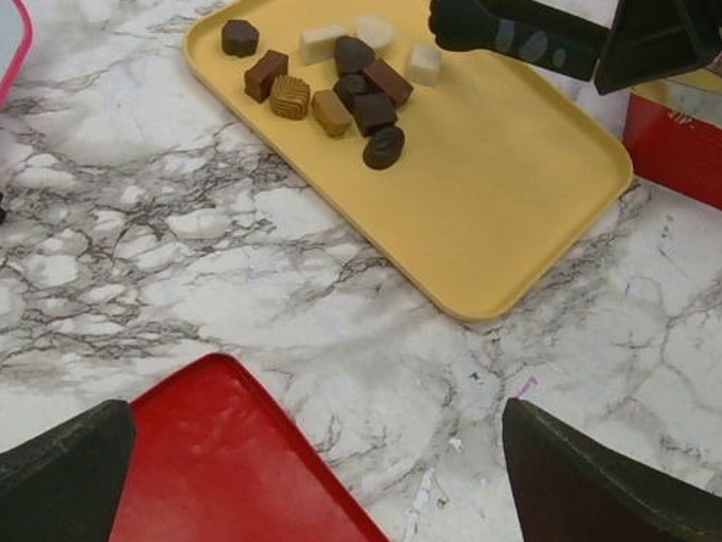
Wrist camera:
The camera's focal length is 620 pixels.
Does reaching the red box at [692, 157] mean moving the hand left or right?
Right.
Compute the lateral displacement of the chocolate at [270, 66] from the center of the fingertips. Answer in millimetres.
Left by 43 mm.
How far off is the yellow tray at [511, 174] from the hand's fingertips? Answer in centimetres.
37.1 cm.
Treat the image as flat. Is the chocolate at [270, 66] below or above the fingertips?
Above.
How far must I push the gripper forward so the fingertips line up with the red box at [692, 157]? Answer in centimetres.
31.6 cm.
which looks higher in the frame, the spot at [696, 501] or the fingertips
The fingertips.
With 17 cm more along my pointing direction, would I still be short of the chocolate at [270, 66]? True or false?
True.
